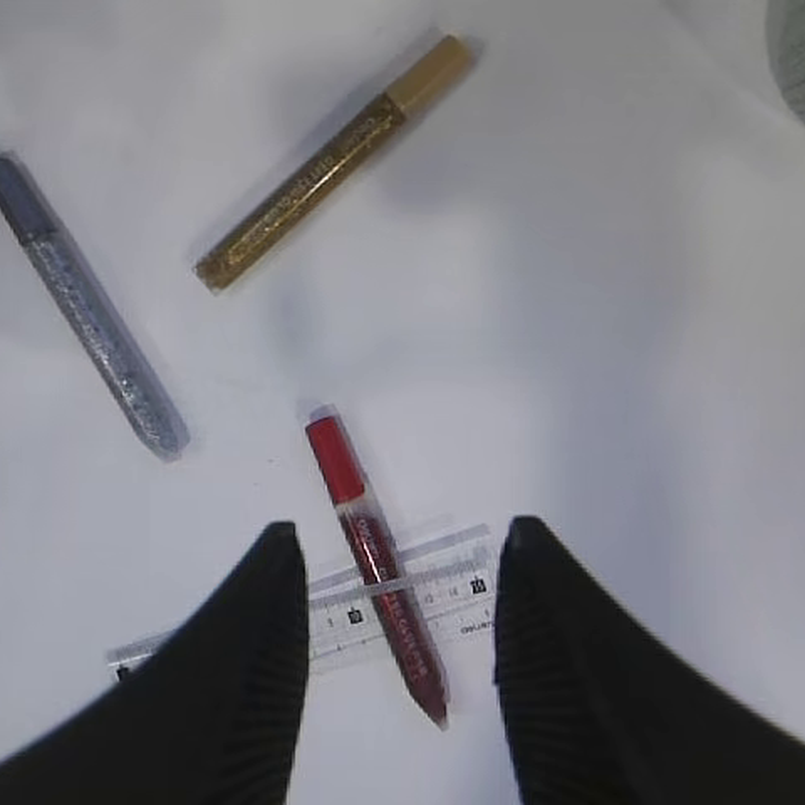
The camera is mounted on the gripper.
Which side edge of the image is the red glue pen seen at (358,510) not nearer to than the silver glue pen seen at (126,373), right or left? Left
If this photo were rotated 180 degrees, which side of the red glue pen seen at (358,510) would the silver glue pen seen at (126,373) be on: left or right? Right
